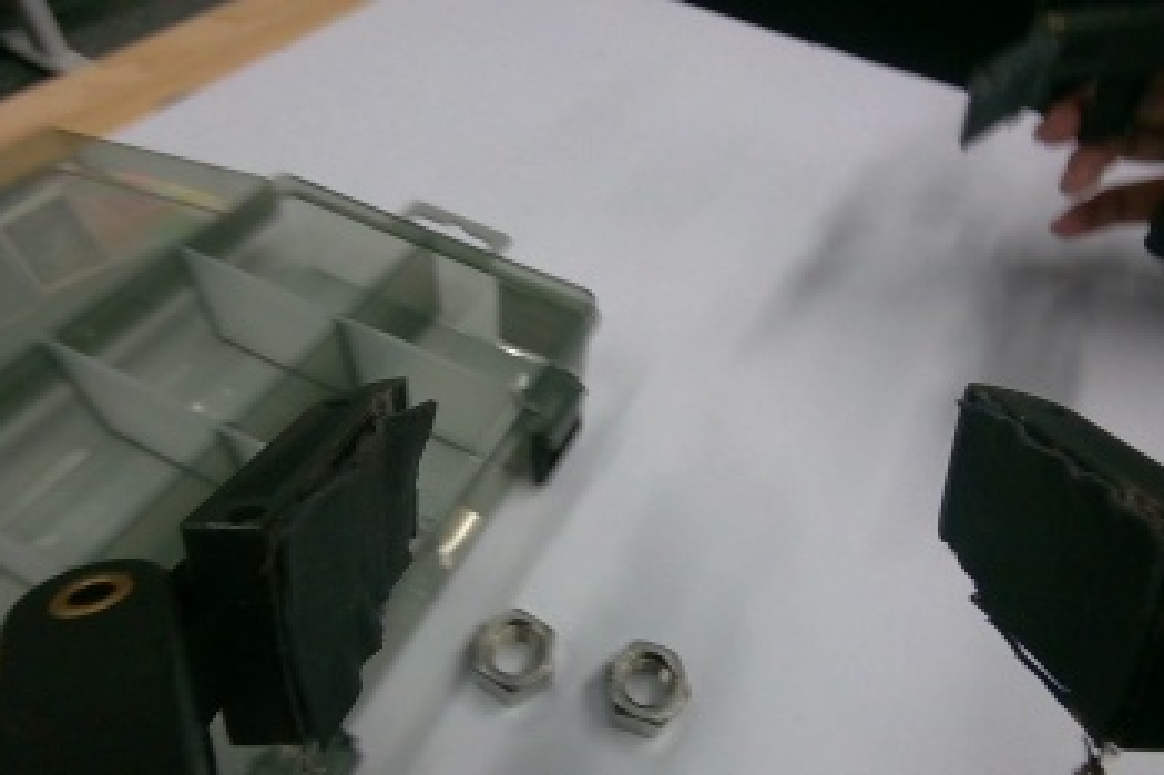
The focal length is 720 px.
Measure the width of the nut from the image. (in centimetres)
=> I'd estimate 2.2 centimetres.
Tell me the distance from the viewpoint to the nut. (in centimetres)
=> Its depth is about 20.0 centimetres.
how far is the box seen at (563, 314) from the nut seen at (513, 653) in real life
(in centimetres)
=> About 10.7 centimetres apart.
